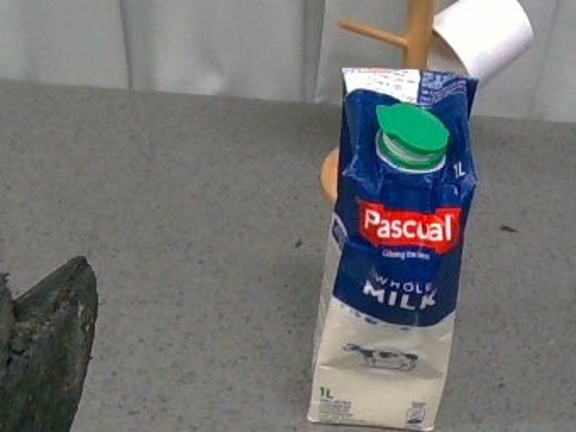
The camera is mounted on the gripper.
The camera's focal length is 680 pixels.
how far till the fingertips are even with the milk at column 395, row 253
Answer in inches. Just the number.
6.3
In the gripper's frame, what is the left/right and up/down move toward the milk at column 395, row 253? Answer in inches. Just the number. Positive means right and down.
(1.1, 4.7)
